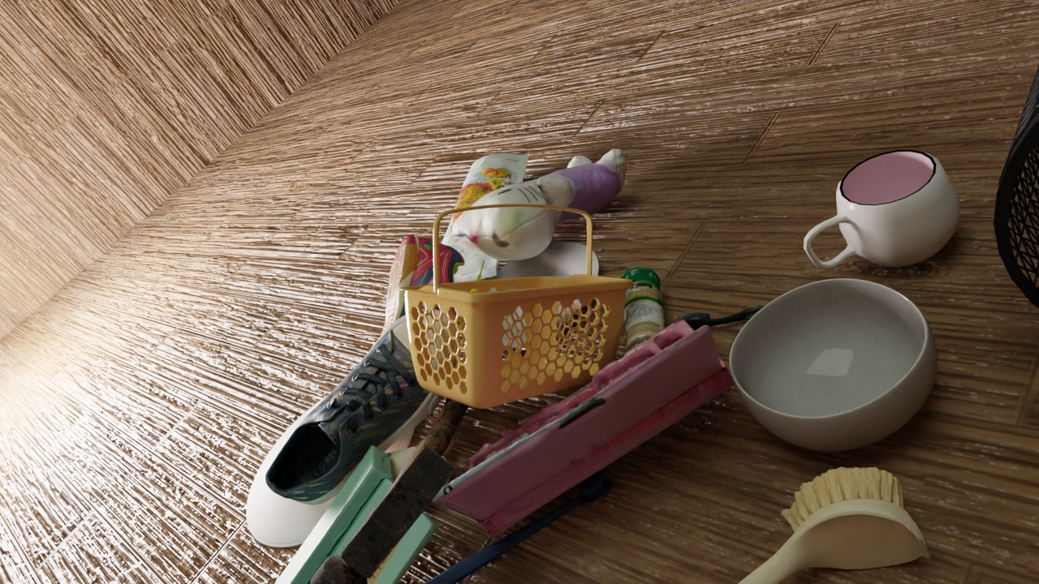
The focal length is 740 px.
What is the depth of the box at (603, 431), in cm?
58.5
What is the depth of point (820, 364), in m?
0.50
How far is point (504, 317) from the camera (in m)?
0.61
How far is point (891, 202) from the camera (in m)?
0.58
